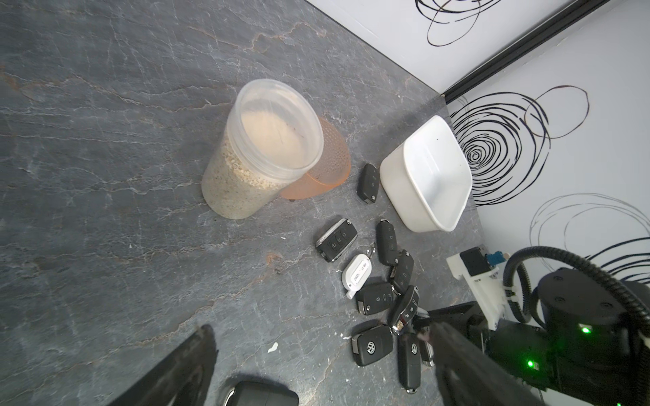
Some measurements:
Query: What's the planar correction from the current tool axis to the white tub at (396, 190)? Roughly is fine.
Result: right 13 cm; down 6 cm
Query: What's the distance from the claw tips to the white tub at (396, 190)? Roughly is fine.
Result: about 32 cm
